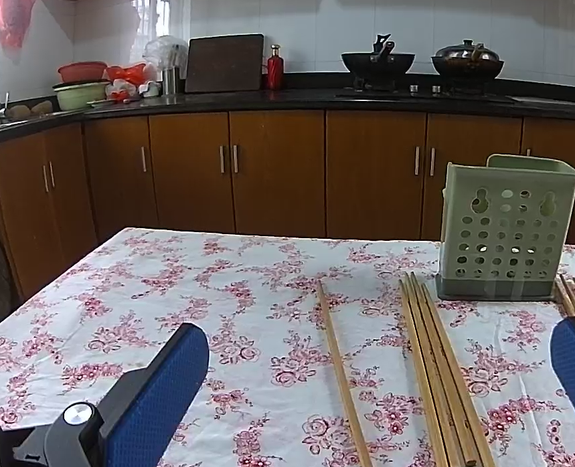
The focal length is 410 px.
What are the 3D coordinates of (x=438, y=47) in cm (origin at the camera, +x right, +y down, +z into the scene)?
(70.7, -91.3, 176.5)

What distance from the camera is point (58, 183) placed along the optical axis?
158.0 cm

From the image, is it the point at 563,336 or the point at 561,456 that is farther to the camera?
the point at 561,456

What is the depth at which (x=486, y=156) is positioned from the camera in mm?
1390

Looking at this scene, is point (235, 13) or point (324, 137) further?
point (235, 13)

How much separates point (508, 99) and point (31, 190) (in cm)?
204.4

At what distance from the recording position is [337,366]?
310 mm

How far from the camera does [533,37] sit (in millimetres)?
1625

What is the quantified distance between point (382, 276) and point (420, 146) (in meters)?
1.114

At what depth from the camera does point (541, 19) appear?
157.9cm

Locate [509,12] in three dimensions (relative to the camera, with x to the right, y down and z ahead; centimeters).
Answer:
(105.6, -110.8, 161.5)

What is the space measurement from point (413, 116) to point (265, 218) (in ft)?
2.298

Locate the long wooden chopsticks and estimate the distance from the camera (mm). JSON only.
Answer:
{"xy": [446, 374], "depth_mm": 287}

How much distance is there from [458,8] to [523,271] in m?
1.831

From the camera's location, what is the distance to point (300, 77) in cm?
195.9

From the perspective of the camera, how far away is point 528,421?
8.92 inches

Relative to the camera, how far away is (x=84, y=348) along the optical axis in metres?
0.337

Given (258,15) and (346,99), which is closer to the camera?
(346,99)

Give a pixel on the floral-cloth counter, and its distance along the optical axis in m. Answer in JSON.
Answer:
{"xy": [221, 307], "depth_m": 0.408}
